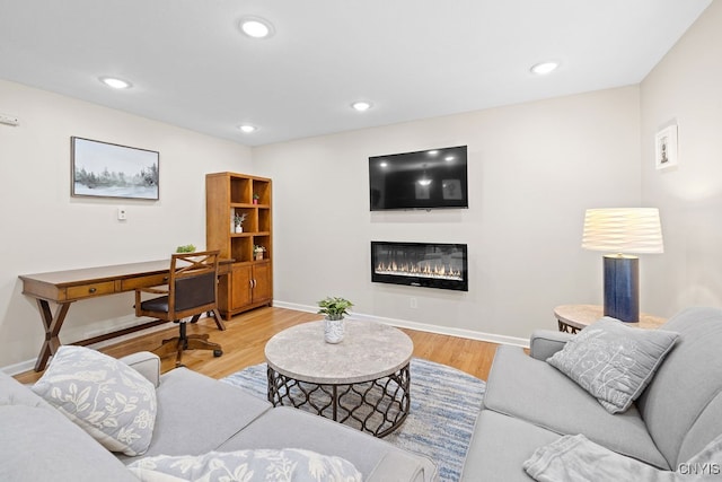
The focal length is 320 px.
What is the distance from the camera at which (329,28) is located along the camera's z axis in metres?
1.92

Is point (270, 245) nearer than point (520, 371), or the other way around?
point (520, 371)

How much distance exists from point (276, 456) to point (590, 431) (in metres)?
1.14

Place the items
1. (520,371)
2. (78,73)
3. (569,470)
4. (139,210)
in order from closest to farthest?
(569,470)
(520,371)
(78,73)
(139,210)

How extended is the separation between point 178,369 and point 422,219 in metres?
2.67

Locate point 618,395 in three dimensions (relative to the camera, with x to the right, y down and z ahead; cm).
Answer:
(103, 62, 128)

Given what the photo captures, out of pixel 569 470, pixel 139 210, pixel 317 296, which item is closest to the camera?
pixel 569 470

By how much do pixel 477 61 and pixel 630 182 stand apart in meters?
1.69

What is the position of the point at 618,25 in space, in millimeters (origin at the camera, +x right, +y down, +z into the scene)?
(1522, -1272, 1889)

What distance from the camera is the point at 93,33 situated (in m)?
1.94

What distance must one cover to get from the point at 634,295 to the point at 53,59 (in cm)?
419

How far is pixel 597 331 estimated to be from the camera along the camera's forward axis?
154cm

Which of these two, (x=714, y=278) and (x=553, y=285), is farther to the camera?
(x=553, y=285)

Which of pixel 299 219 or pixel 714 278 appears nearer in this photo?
pixel 714 278

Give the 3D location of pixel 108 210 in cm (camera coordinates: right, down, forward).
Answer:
(-253, -31, 321)

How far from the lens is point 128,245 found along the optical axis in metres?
3.36

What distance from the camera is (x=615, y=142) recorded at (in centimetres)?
273

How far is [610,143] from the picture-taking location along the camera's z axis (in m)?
2.74

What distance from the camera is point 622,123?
8.85 feet

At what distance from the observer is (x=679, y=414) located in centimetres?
106

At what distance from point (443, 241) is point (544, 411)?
2.28 metres

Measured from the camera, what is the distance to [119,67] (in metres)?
2.35

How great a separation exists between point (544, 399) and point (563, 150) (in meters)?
2.39
